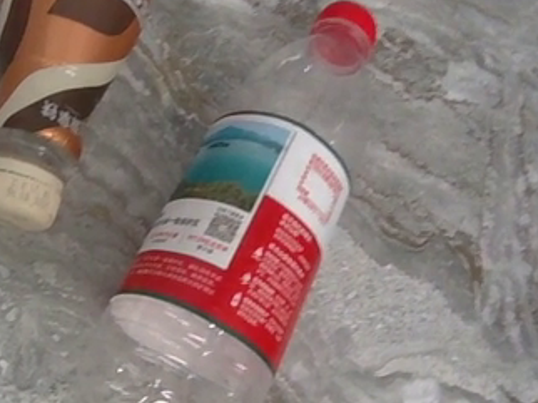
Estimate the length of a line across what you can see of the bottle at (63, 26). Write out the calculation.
True span ≈ 5.0 cm
Edge pixels: (0, 7), (131, 48)
Apparent span = √((131 - 0)² + (48 - 7)²) = 137 px
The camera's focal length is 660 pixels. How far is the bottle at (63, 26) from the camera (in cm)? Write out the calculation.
Distance = focal length × true span / apparent span = 660 × 5.0 / 137 = 24.1 cm
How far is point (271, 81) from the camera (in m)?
0.306
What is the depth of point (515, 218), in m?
0.393
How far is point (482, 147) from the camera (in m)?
0.400
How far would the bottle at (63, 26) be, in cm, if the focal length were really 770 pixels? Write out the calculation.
Distance = focal length × true span / apparent span = 770 × 5.0 / 137 = 28.1 cm
